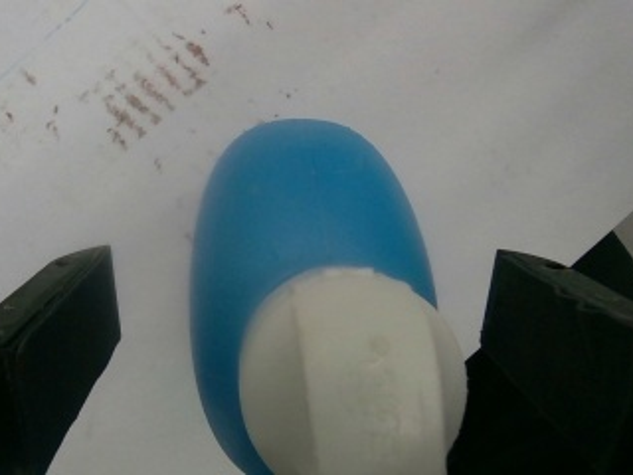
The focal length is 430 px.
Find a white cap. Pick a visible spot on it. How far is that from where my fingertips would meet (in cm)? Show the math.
Where the fingertips would meet: at (292, 266), depth ≈ 11.4 cm
White cap: at (351, 367), depth ≈ 5.4 cm
Forward = object depth - fingertip depth = 5.4 - 11.4 = -6.0 cm
Right of the fingertips ≈ 0.2 cm
Down from the fingertips ≈ 0.9 cm
Distance = sqrt(forward^2 + right^2 + down^2) = sqrt((-6.0)^2 + 0.2^2 + 0.9^2) = 6.1 cm
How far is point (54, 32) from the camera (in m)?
0.24
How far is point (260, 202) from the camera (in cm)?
8.2
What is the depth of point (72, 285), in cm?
7.7
